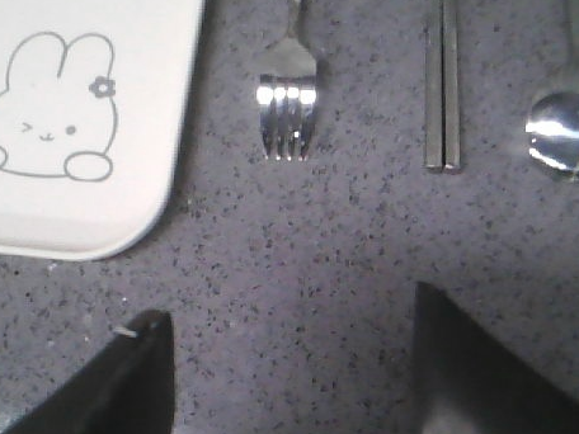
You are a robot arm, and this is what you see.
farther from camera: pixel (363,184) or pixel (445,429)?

pixel (363,184)

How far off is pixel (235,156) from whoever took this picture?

26.0 cm

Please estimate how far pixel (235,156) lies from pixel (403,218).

7.3 cm

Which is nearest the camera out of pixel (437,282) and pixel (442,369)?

pixel (442,369)

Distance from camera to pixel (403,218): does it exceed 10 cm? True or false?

true

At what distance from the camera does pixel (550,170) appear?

24.9 cm

